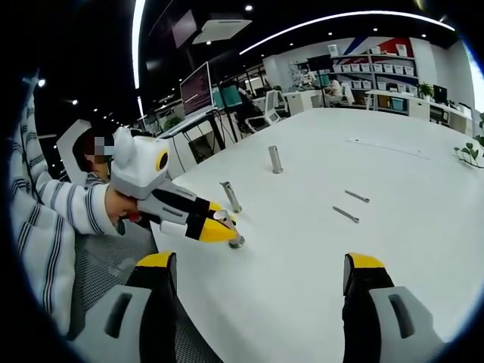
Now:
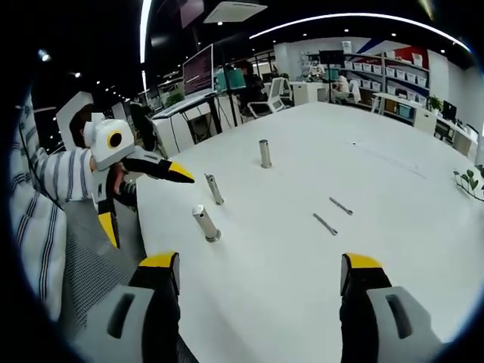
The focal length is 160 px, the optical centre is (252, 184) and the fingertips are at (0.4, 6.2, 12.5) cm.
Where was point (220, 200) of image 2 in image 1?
[238, 207]
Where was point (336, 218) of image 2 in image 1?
[355, 207]
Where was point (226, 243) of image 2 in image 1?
[250, 249]
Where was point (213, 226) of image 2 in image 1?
[237, 232]
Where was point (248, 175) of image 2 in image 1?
[261, 181]
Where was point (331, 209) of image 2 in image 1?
[348, 199]
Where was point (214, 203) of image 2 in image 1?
[232, 212]
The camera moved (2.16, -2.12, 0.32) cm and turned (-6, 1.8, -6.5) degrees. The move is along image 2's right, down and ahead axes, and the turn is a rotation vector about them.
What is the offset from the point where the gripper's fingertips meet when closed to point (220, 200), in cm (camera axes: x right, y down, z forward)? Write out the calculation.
In image 1: (238, 207)
Lens distortion: small
Corrected for the turn = (238, 207) rotated by (6, -1.8, 6.5) degrees = (232, 188)
Disparity in x = 232 - 220 = 12 px
Pixels from centre = 232 - 252 = -20 px
Depth = (focal length · move right - pixels from centre · move ahead) / disparity = (160 · 2.16 - (-20) · 0.32) / 12 = (345.6 - (-6.4)) / 12 = 352 / 12 = 29.3 cm
Right of the camera ≈ -6.0 cm
Down from the camera ≈ 2.8 cm
From the fingertips = (right, down, depth) - fingertips = (-6.0, 2.8, 29.3) - (0.4, 6.2, 12.5) = (-6.4, -3.4, 16.8) cm
Would the fingertips close on that exact spot? no
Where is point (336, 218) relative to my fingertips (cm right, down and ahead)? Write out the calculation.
In image 1: (355, 207)
Lens distortion: too large to triangulate
Depth ≈ 22.8 cm
Right of the camera ≈ 13.5 cm
Down from the camera ≈ 5.3 cm
From the fingertips = (right, down, depth) - fingertips = (13.5, 5.3, 22.8) - (0.4, 6.2, 12.5) = (13.1, -0.9, 10.3) cm
Would the fingertips close on that exact spot? no
